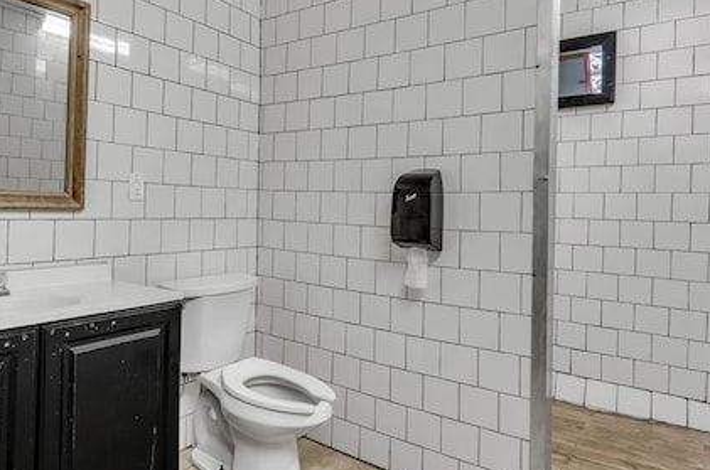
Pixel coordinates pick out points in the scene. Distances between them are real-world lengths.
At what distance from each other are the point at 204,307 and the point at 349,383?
803 mm

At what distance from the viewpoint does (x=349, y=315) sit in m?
2.49

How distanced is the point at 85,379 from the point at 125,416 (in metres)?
0.20

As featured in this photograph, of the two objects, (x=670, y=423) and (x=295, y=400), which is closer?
(x=295, y=400)

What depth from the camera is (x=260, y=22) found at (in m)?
2.70

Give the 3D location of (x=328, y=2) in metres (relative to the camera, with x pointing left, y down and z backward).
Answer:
(0.13, -1.12, -2.49)

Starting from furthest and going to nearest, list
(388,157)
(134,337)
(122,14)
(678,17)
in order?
(678,17) → (388,157) → (122,14) → (134,337)

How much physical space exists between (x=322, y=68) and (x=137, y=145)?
38.0 inches

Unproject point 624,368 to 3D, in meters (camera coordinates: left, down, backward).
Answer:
(-1.47, 0.73, -3.16)

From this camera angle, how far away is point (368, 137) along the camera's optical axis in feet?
7.89

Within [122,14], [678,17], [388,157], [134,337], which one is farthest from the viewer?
[678,17]

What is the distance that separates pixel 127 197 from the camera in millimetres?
2068

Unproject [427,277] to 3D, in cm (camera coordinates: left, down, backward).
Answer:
(-29, 17, -227)

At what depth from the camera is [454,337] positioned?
7.33ft

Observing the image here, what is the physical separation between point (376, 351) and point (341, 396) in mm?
301

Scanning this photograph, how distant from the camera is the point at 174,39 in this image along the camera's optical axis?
221 cm

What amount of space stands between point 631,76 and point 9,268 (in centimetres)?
322

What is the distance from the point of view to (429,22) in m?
2.23

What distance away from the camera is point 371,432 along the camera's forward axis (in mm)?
2440

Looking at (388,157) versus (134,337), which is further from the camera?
(388,157)

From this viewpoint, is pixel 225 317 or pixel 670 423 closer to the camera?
pixel 225 317

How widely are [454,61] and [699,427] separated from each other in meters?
2.31

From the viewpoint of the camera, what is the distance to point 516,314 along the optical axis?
82.8 inches
